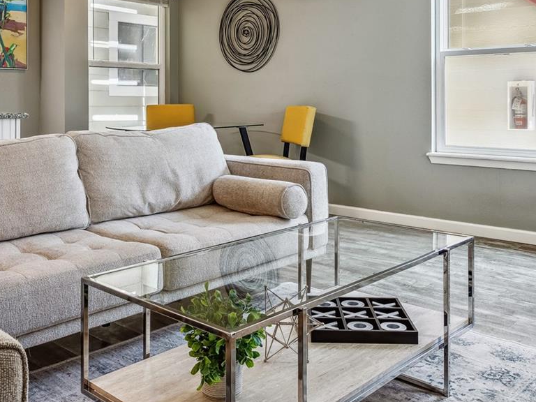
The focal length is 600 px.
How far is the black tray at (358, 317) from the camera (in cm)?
191.0
